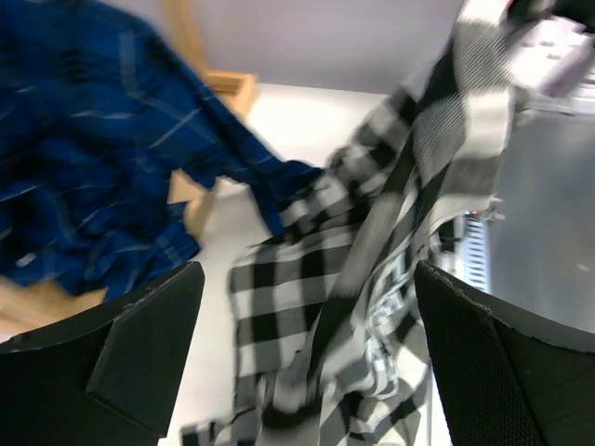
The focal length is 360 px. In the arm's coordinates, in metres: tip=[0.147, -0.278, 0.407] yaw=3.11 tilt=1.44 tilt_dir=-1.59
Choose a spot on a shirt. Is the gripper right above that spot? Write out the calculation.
Shirt: at (104, 111)
Spot straight below the gripper: (327, 398)
Error right in the image ≈ -0.217 m
Error up in the image ≈ 0.233 m
Image right, in the arm's axes = (cos(yaw), sin(yaw)) = (cos(3.11), sin(3.11)) = (-1.000, 0.032)
Image up, in the arm's axes = (-sin(yaw), cos(yaw)) = (-0.032, -1.000)
Move = error right × image right + error up × image up = -0.217 × (-1.000, 0.032) + 0.233 × (-0.032, -1.000) = (0.210, -0.240) m
Goal = tip + move = (0.147, -0.278) + (0.210, -0.240) = (0.357, -0.518) m
Distance to move = √(0.210² + (-0.240)²) = 0.319 m
Lined up (within 0.02 m)? 0.319 ≥ 0.02, so no
